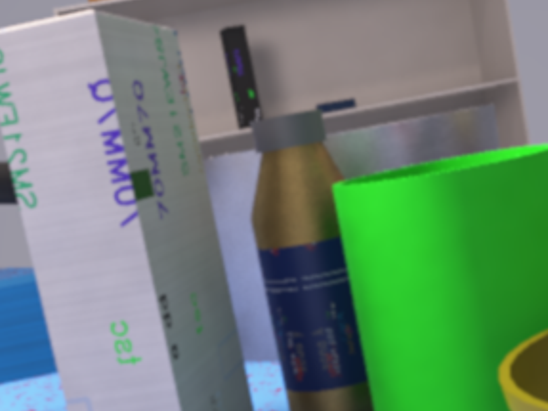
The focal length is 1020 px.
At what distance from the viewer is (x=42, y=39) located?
33.5 centimetres

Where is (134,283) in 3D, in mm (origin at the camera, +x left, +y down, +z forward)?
(46, 26, 337)

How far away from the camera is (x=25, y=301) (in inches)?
25.47

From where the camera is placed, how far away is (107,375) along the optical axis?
0.342 metres

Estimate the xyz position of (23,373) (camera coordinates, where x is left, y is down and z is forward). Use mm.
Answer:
(158, 107, 649)

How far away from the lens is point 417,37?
2101mm

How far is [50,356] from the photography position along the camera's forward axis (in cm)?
64.9

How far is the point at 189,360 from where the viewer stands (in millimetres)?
357

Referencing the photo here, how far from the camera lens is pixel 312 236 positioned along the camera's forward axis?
404mm

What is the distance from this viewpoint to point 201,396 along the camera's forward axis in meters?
0.362

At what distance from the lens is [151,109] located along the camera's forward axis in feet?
1.206
